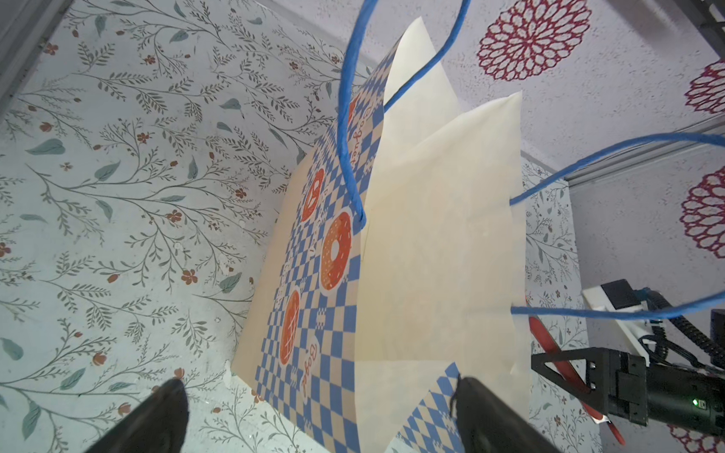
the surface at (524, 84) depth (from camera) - 673 mm
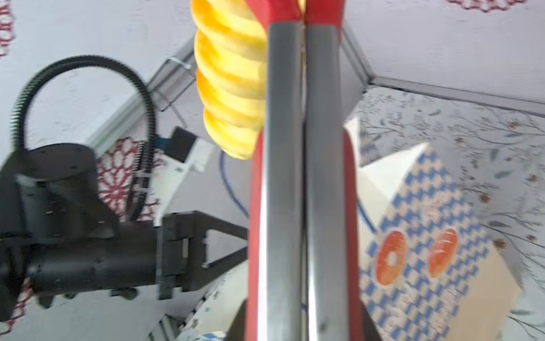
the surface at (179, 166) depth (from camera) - 362 mm
